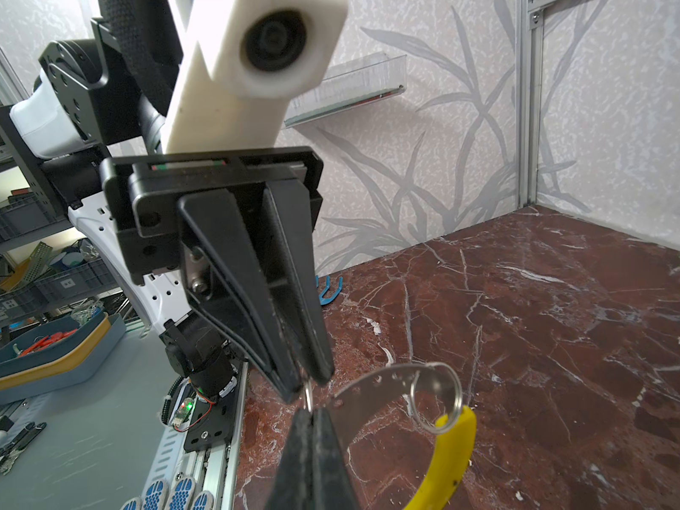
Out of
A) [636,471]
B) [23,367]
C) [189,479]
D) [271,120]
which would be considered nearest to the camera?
[271,120]

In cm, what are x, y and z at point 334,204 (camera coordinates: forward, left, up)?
(72.4, 1.9, 11.7)

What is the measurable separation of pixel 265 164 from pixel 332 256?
2.105 ft

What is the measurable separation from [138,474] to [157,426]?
6.9 centimetres

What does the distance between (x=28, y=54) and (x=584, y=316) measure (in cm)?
102.5

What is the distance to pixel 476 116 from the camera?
71.4 centimetres

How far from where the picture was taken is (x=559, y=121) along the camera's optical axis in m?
0.672

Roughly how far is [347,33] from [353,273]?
0.473 m

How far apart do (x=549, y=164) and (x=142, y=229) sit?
0.850 metres

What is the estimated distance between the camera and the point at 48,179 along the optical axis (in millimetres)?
312

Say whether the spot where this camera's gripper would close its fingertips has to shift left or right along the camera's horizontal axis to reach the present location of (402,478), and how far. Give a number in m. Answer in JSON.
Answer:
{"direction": "right", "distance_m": 0.076}

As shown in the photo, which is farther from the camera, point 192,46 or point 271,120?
point 271,120

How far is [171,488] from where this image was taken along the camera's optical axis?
1.109 ft

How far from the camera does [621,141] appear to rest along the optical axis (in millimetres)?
573

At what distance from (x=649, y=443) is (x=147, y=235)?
44.4 centimetres

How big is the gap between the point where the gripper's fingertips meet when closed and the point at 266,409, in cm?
37.6

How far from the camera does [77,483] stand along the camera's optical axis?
37.3 centimetres

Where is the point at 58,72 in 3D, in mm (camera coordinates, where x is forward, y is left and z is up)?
(172, 189, 114)

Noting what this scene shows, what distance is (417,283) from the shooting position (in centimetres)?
58.9

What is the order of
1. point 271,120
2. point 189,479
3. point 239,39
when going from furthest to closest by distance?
point 189,479
point 271,120
point 239,39

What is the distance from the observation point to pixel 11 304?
1.677m

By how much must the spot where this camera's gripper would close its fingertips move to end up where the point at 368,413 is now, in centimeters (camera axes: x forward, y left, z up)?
(2.0, -2.2, -0.7)

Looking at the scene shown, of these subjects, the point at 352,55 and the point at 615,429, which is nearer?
the point at 615,429

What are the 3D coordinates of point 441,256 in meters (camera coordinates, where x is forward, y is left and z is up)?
(0.652, -0.215, -0.003)

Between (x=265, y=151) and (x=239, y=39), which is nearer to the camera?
(x=239, y=39)

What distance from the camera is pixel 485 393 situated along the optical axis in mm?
371

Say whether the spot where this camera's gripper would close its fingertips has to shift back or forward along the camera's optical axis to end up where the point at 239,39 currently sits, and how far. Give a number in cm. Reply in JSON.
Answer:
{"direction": "back", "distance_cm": 2.2}
